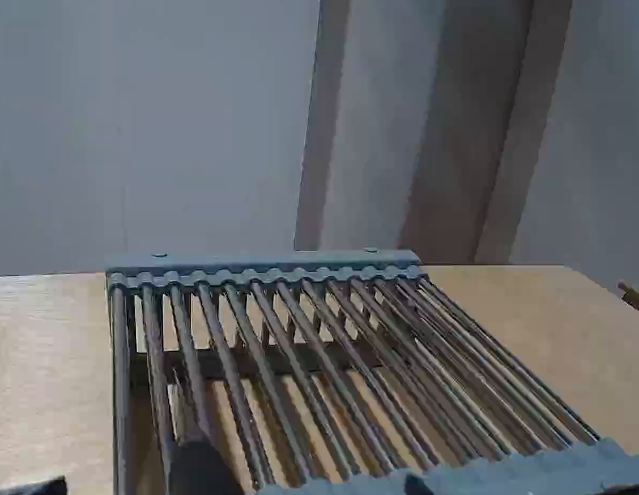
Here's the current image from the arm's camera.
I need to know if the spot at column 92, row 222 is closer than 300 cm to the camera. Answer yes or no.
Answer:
Yes
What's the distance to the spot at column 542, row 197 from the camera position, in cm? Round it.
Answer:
I'd estimate 184 cm.
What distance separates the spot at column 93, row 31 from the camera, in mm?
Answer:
Close to 1373 mm.
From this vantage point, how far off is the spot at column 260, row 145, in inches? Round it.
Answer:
Around 57 in.
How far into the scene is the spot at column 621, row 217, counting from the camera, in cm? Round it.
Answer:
201 cm.
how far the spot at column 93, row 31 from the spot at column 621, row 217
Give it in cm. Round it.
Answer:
189 cm
